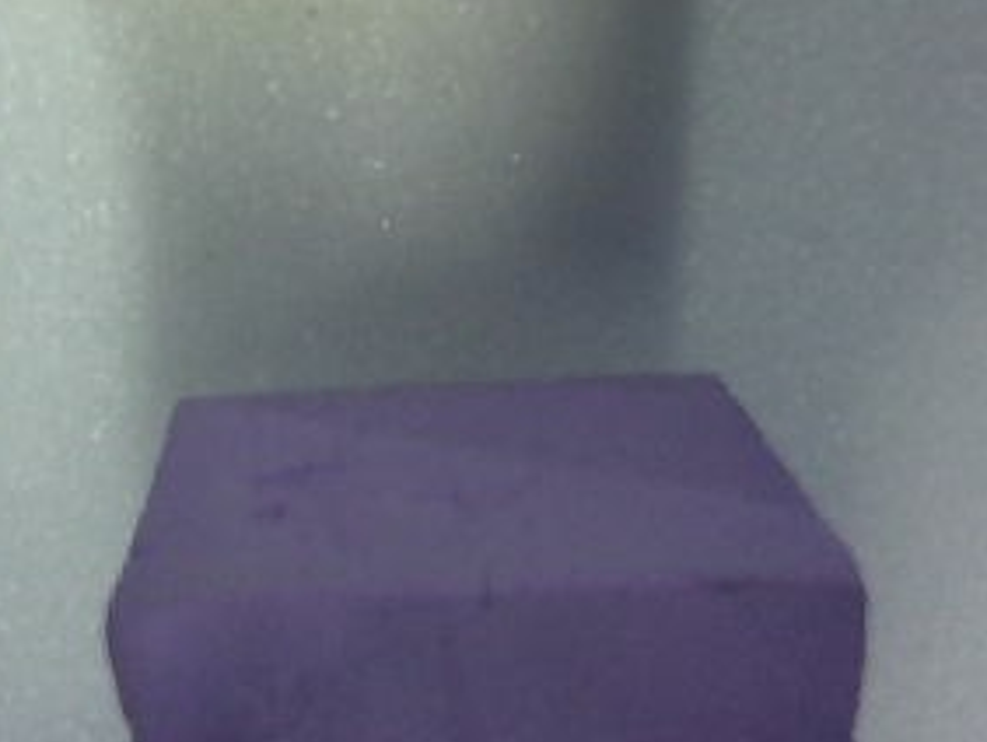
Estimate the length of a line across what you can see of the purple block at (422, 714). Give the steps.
True size ≈ 5.6 cm
Opposite edges: (131, 714), (852, 714)
Size in pixels = 852 − 131 = 721 px
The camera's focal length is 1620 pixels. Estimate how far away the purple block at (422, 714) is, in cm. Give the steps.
Depth = focal length × true size ÷ size in pixels = 1620 × 5.6 ÷ 721 = 12.6 cm
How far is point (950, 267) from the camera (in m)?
0.183
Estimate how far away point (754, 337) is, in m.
0.185
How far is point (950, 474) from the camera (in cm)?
18.7
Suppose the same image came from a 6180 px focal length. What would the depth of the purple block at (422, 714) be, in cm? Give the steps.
Depth = focal length × true size ÷ size in pixels = 6180 × 5.6 ÷ 721 = 48.0 cm
